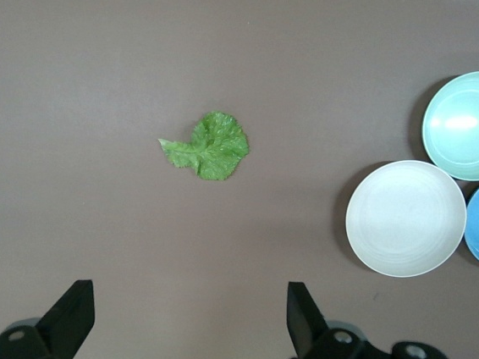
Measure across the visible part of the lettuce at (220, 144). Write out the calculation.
True size ~ 14.6 cm
Edge pixels: (177, 167), (244, 132)
Size in pixels = sqrt((244 - 177)**2 + (167 - 132)**2) = 76 px
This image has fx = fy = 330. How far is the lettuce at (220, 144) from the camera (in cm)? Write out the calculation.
Depth = focal length * true size / size in pixels = 330 * 14.6 / 76 = 63.4 cm
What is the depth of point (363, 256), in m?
0.625
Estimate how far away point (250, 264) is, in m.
0.660
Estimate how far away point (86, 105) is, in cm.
63.6
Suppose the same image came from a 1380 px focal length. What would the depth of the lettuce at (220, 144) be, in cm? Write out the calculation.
Depth = focal length * true size / size in pixels = 1380 * 14.6 / 76 = 265.1 cm
